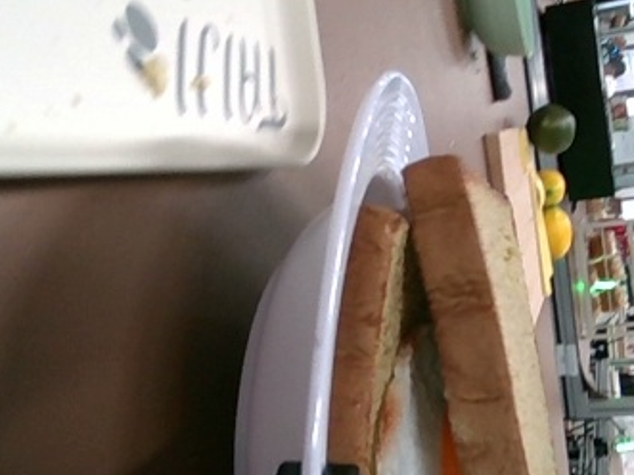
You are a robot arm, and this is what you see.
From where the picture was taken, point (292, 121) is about 0.30 metres away.
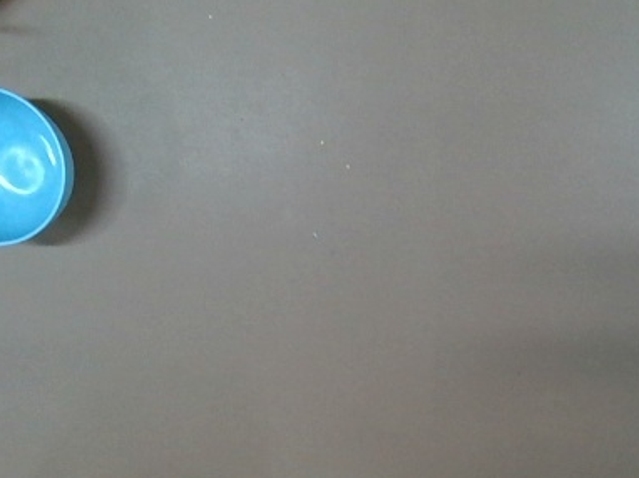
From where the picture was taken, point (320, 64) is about 0.61 metres away.
